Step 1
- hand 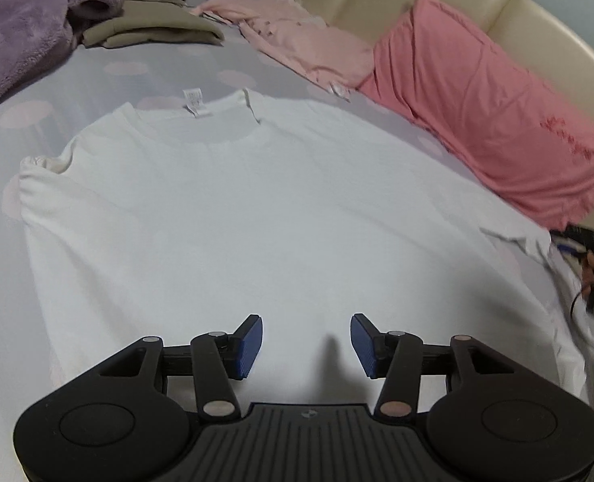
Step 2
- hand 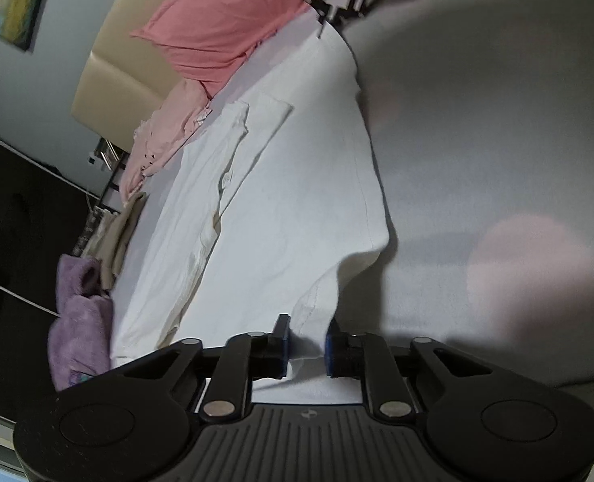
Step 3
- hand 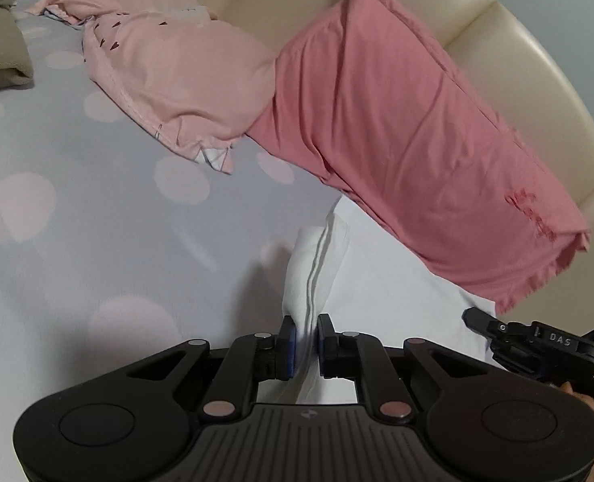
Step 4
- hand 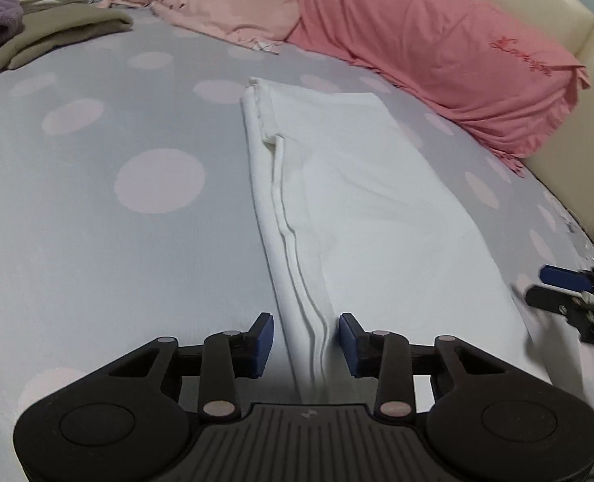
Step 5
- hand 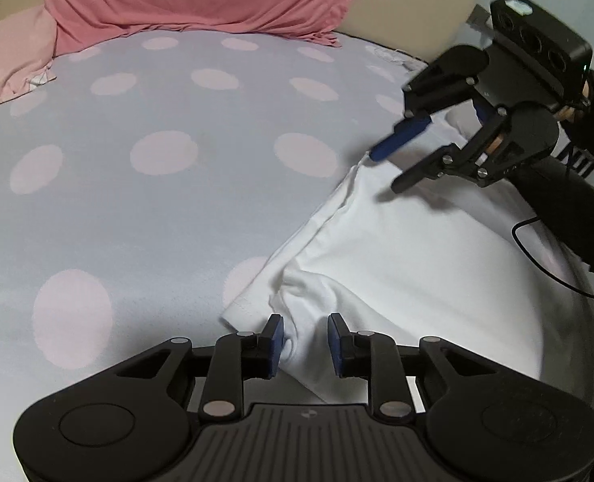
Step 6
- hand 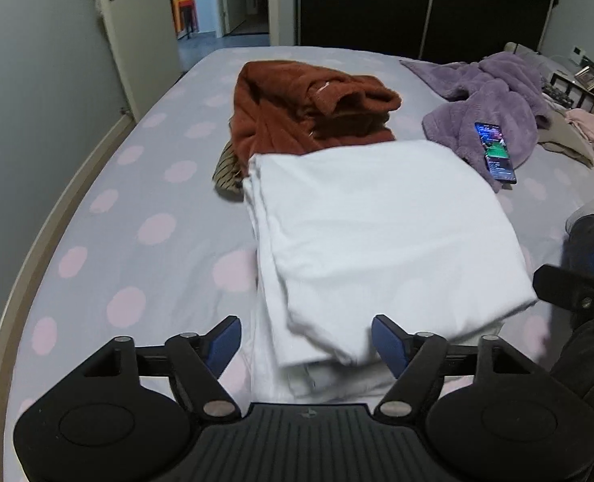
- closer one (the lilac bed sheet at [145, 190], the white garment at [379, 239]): The white garment.
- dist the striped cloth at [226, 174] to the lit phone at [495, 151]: 56.6 centimetres.
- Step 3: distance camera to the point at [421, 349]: 8.2 centimetres.
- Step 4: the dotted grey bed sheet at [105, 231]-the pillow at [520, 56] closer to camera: The dotted grey bed sheet.
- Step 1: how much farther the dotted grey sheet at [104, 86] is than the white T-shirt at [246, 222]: 4.5 centimetres.
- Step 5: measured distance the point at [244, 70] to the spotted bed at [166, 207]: 27.9 centimetres.
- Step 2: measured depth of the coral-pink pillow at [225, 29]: 59.8 centimetres.
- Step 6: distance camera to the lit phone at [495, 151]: 53.3 centimetres.
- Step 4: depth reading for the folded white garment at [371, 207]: 22.7 centimetres.
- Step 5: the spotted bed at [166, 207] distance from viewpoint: 23.8 centimetres.
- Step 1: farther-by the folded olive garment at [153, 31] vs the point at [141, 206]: 21.5 centimetres.
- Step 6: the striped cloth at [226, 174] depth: 48.2 centimetres.
